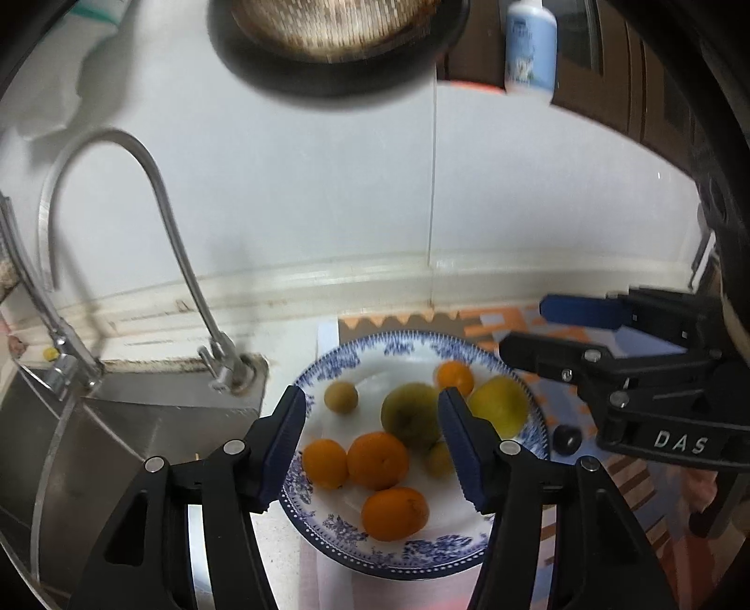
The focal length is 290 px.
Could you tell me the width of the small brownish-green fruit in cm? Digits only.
2.8
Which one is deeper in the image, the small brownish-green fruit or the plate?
small brownish-green fruit
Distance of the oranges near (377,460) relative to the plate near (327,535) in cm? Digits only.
6.2
